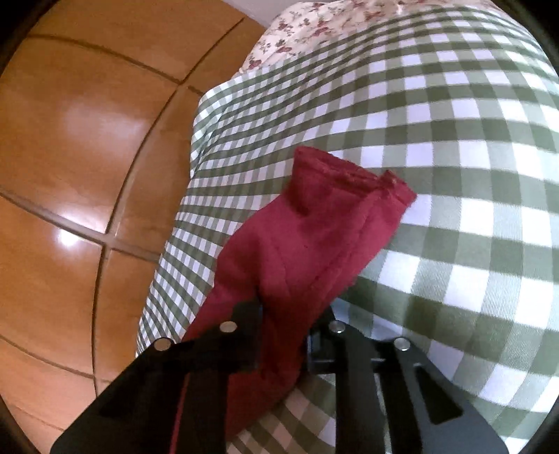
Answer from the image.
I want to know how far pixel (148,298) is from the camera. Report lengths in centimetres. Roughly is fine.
33cm

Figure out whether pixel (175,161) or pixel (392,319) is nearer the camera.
pixel (392,319)

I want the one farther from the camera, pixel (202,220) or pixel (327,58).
pixel (202,220)

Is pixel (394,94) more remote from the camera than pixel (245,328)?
yes

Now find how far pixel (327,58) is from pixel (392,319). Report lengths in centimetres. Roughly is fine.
26cm

